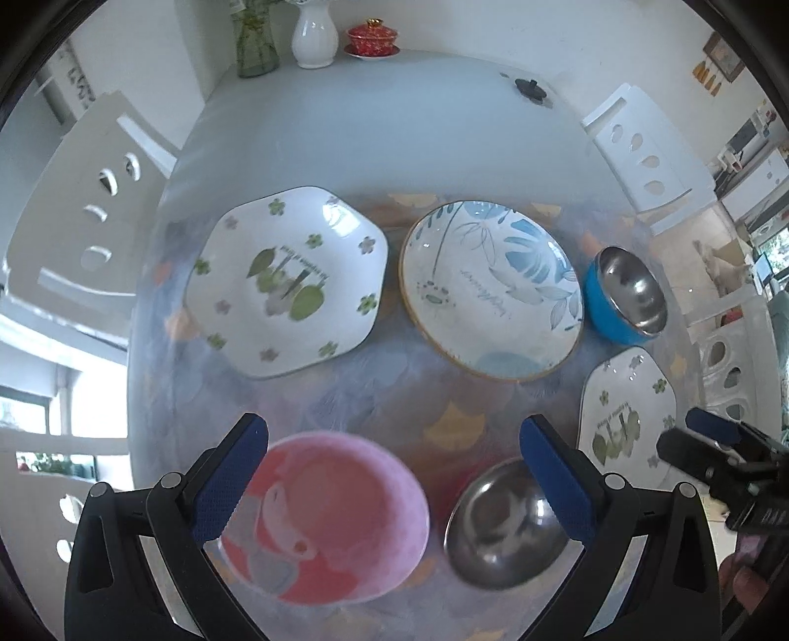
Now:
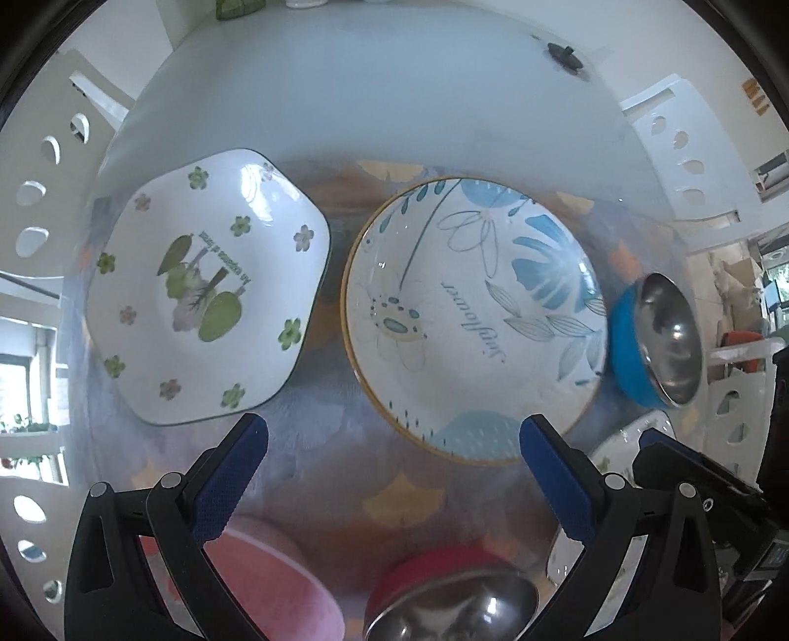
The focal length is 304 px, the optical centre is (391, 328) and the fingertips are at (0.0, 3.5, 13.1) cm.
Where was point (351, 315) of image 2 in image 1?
[407, 291]
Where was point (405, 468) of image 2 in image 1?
[453, 399]
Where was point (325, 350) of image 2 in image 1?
[388, 320]
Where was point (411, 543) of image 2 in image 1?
[466, 462]
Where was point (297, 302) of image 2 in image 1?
[368, 287]
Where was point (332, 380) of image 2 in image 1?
[395, 338]
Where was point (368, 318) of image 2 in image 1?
[416, 294]
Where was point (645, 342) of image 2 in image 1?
[612, 295]
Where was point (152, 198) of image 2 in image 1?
[239, 220]
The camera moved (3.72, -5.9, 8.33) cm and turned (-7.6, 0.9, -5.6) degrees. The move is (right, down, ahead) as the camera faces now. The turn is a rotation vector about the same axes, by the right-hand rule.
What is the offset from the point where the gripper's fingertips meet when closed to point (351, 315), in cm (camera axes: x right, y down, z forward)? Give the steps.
In image 1: (407, 291)
Lens distortion: small
With the camera's turn undone = (407, 291) rotated by (7.6, -0.9, 5.6) degrees = (408, 251)
Disparity in y = 251 - 315 = -64 px
Pixels from centre = 251 - 328 = -77 px
Depth = (focal length * move down - pixels from centre * move ahead) / disparity = (304 * (-5.9) - (-77) * 8.33) / (-64) = (-1793.6 - (-641.41)) / (-64) = -1152.19 / (-64) = 18.0 cm
Right of the camera = (x - centre x) * depth / focal length = (351 - 391) * 18.0 / 304 = -2.4 cm
Down from the camera = (y - centre y) * depth / focal length = (315 - 328) * 18.0 / 304 = -0.8 cm
From the fingertips = (right, down, depth) - fingertips = (-2.4, -0.8, 18.0) - (0.0, 3.5, 13.1) = (-2.4, -4.3, 4.9) cm
Between the fingers? no
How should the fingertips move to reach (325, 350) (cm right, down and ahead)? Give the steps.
In image 1: (388, 320)
Lens distortion: small
With the camera's turn undone = (388, 320) rotated by (7.6, -0.9, 5.6) degrees = (386, 279)
Disparity in y = 279 - 350 = -71 px
Pixels from centre = 279 - 328 = -49 px
Depth = (focal length * move down - pixels from centre * move ahead) / disparity = (304 * (-5.9) - (-49) * 8.33) / (-71) = (-1793.6 - (-408.17)) / (-71) = -1385.43 / (-71) = 19.5 cm
Right of the camera = (x - centre x) * depth / focal length = (325 - 391) * 19.5 / 304 = -4.2 cm
Down from the camera = (y - centre y) * depth / focal length = (350 - 328) * 19.5 / 304 = 1.4 cm
From the fingertips = (right, down, depth) - fingertips = (-4.2, 1.4, 19.5) - (0.0, 3.5, 13.1) = (-4.2, -2.1, 6.4) cm
Between the fingers? no
